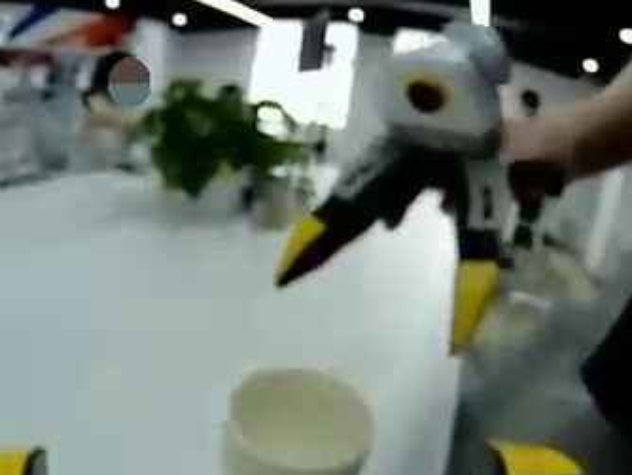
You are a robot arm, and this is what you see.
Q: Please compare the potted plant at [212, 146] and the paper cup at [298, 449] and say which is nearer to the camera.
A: The paper cup
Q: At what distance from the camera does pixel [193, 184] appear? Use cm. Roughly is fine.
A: Approx. 79 cm
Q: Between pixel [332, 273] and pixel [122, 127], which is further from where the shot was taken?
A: Pixel [122, 127]
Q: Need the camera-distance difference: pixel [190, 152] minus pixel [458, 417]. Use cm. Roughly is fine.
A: Approx. 40 cm
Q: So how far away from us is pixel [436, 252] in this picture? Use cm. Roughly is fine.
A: Approx. 91 cm
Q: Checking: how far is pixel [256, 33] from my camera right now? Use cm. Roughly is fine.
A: Approx. 539 cm
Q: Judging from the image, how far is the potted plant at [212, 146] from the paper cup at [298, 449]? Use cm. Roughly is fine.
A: Approx. 68 cm
